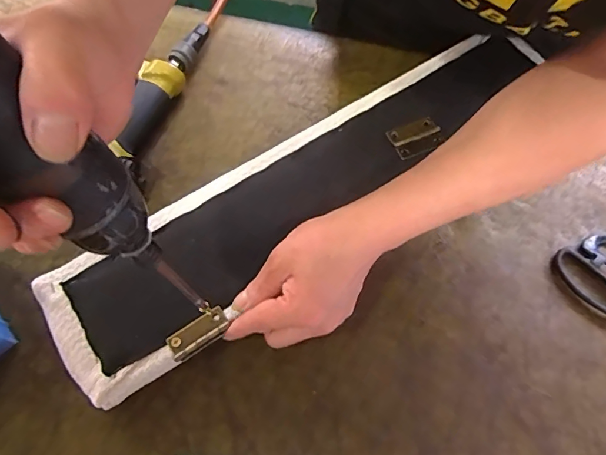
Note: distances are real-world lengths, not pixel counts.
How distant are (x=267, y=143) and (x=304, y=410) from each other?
276 mm

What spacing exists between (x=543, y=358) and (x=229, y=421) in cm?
28.0

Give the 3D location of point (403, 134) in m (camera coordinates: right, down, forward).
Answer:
(0.102, -0.094, 0.433)

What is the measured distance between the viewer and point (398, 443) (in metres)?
0.351

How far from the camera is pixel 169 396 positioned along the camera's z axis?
36.4 cm

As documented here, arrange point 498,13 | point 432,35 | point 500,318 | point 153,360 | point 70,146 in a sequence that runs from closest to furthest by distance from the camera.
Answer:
point 70,146 < point 498,13 < point 153,360 < point 500,318 < point 432,35

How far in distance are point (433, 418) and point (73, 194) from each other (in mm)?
319

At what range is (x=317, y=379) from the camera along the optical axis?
370 millimetres

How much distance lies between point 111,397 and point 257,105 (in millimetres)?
334

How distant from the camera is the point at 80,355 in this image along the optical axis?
1.127 ft

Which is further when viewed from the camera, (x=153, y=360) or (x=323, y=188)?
(x=323, y=188)

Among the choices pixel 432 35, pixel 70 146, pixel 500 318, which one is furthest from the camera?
pixel 432 35

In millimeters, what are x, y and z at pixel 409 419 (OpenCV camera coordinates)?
(89, 160, 357)

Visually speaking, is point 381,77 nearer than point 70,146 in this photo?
No

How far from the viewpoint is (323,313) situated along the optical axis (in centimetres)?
32.0

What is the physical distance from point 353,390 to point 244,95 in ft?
1.130

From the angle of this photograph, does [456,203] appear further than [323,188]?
No

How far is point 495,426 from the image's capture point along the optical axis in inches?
13.83

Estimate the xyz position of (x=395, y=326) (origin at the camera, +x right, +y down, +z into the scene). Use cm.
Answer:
(8.6, 9.1, 39.5)

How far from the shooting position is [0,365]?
367 millimetres

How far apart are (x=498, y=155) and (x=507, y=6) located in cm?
9.6

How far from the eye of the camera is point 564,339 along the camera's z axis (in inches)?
15.35

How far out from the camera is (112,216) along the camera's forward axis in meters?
0.207
